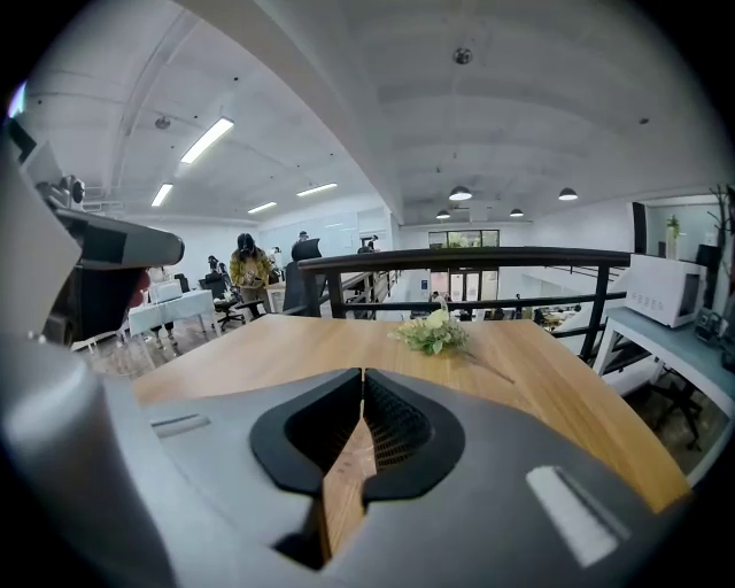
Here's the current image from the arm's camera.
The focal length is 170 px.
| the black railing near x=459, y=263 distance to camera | 67 cm |
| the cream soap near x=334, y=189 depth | Cream soap not visible |
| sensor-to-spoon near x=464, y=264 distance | No spoon in view |
